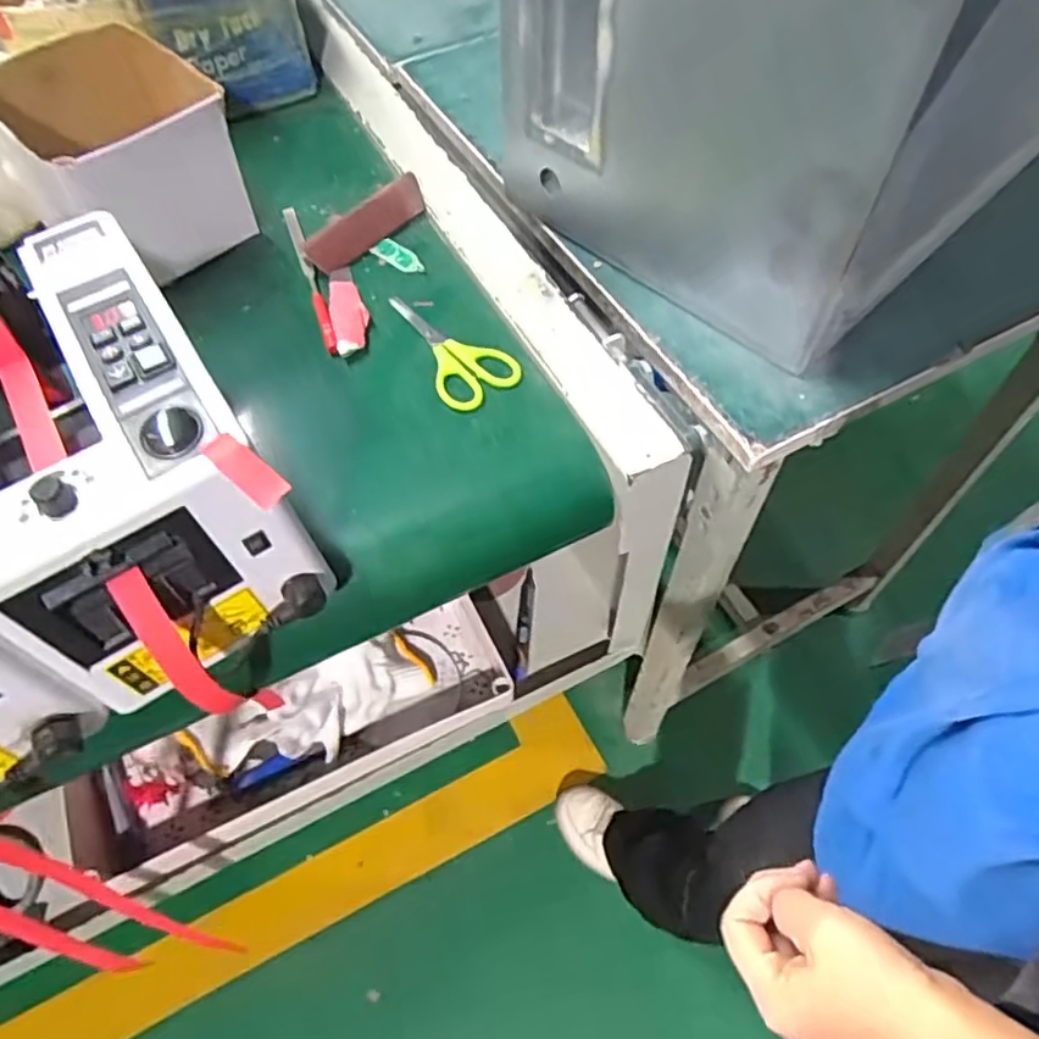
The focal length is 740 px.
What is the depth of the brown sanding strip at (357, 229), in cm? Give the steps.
Opposite edges: (308, 263), (419, 186)
Physical size across the line of sight: about 11.0 cm
Apparent size = sqrt((419 - 308)^2 + (263 - 186)^2) = 135 px
Distance = focal length * physical size / apparent size = 740 * 11.0 / 135 = 60.3 cm
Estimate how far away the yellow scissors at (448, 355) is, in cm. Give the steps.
Opposite edges: (389, 304), (522, 371)
Physical size across the line of sight: about 11.0 cm
Apparent size = sqrt((522 - 389)^2 + (371 - 304)^2) = 149 px
Distance = focal length * physical size / apparent size = 740 * 11.0 / 149 = 54.6 cm
